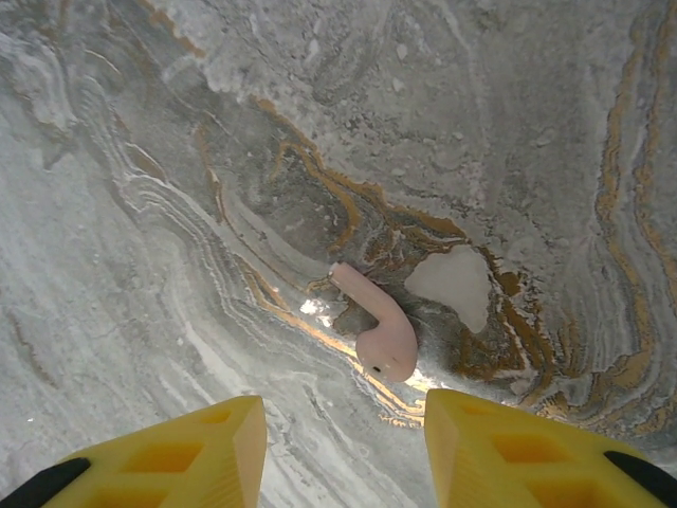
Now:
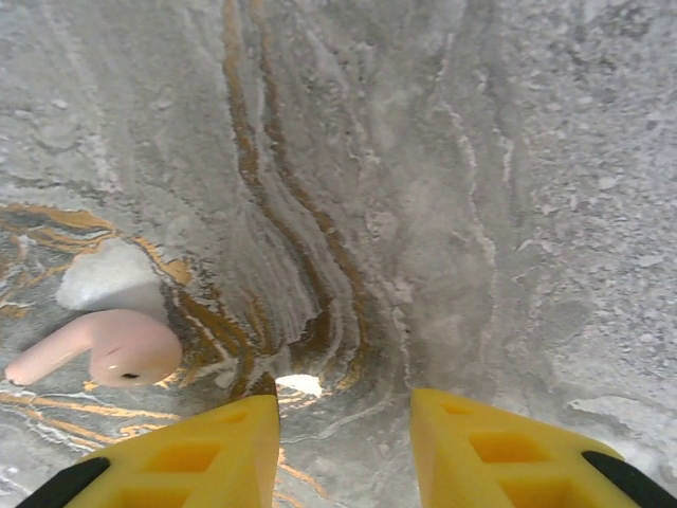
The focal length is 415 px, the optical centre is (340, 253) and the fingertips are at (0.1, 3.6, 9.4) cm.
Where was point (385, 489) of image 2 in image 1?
out of view
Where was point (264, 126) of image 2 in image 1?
[633, 169]
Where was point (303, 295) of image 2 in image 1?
[623, 331]
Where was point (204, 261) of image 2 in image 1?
[535, 279]
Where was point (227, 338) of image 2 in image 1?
[534, 350]
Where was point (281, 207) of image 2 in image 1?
[627, 245]
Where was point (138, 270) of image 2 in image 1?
[476, 274]
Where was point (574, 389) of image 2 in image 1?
out of view
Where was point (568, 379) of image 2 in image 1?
out of view
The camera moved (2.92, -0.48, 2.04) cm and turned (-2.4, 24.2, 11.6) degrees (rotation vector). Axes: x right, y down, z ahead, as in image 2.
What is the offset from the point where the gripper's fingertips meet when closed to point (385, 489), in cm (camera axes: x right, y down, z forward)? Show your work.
Match in image 1: out of view, so can't triangulate
Estimated depth ≈ 10.6 cm
Right of the camera = (x - centre x) · depth / focal length = (385 - 340) · 10.6 / 415 = 1.1 cm
Down from the camera = (y - centre y) · depth / focal length = (489 - 253) · 10.6 / 415 = 6.0 cm
Offset = (right, down, depth) - fingertips = (1.1, 6.0, 10.6) - (0.1, 3.6, 9.4) = (1.0, 2.4, 1.2) cm
Is that point where the fingertips would close? no
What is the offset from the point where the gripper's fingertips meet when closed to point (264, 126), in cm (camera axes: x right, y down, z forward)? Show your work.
Match in image 1: (633, 169)
Lens distortion: small
Without the rotation = (633, 169) rotated by (2.4, -24.2, -11.6) degrees = (404, 133)
Parallax in x = 404 - 264 = 140 px
Pixels from centre = 404 - 340 = 64 px
Depth = (focal length · move right - pixels from centre · move ahead) / parallax = (415 · 2.92 - 64 · 2.04) / 140 = (1211.8 - 130.56) / 140 = 1081.24 / 140 = 7.7 cm
Right of the camera = (x - centre x) · depth / focal length = (264 - 340) · 7.7 / 415 = -1.4 cm
Down from the camera = (y - centre y) · depth / focal length = (126 - 253) · 7.7 / 415 = -2.4 cm
Offset = (right, down, depth) - fingertips = (-1.4, -2.4, 7.7) - (0.1, 3.6, 9.4) = (-1.5, -6.0, -1.7) cm
Is that point where the fingertips would close? no
